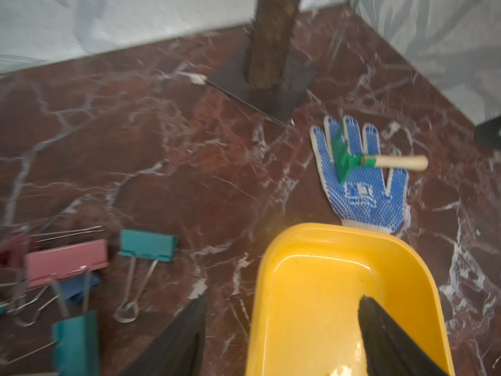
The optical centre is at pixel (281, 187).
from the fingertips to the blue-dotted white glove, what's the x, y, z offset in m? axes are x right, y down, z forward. 0.119, -0.031, 0.197
